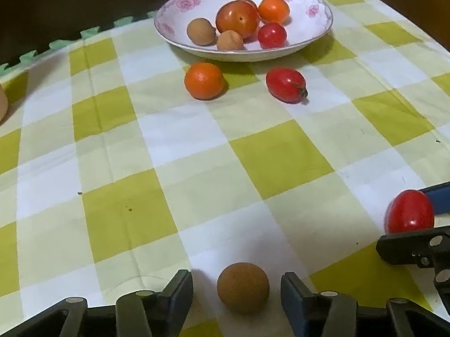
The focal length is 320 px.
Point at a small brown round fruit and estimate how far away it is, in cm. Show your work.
Position in the image: (243, 282)
Endpoints: (217, 288), (269, 288)
Size in pixels = 269 − 217 = 52 px
Actual size ≈ 2.6 cm
Distance from the camera = focal length × actual size / size in pixels = 320 × 2.6 / 52 = 16.0 cm
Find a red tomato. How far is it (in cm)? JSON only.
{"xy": [410, 212], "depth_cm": 16.6}
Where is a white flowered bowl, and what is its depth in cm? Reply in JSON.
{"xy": [309, 21], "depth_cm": 30.3}
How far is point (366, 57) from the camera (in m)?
0.290
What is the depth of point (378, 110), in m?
0.248
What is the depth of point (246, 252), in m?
0.185
